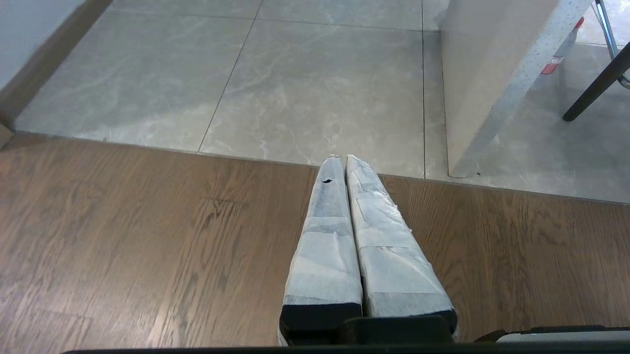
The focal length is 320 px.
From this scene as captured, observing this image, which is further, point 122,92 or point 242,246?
point 122,92

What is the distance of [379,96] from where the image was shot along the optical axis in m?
0.960

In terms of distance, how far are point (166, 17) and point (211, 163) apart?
719mm

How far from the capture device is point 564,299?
0.660m

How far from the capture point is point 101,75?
1.043 m

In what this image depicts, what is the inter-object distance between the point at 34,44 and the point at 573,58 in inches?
67.08

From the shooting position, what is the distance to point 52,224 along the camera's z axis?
0.781 meters

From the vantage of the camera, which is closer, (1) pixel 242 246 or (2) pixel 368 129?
(1) pixel 242 246

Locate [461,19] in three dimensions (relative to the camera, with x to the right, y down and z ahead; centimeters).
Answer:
(39.6, -44.0, 86.3)

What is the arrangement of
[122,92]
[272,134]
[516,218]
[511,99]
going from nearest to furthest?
[511,99] < [516,218] < [272,134] < [122,92]

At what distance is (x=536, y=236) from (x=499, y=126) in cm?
29.3

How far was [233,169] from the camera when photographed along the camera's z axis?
0.844 metres

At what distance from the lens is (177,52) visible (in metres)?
1.087

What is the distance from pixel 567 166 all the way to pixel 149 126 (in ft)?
3.737

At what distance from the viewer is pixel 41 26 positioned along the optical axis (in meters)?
1.013

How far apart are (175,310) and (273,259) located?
0.228 metres

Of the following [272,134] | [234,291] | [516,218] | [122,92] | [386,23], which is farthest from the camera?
[386,23]

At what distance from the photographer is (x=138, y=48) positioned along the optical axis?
3.627ft

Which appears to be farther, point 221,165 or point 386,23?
point 386,23

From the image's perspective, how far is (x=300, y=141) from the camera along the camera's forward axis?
0.881 metres

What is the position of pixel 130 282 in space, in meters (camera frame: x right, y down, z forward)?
(-0.406, 0.221, 0.707)

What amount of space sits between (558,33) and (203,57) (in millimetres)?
969

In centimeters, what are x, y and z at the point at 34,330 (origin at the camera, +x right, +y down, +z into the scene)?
(-57.9, 30.7, 66.5)
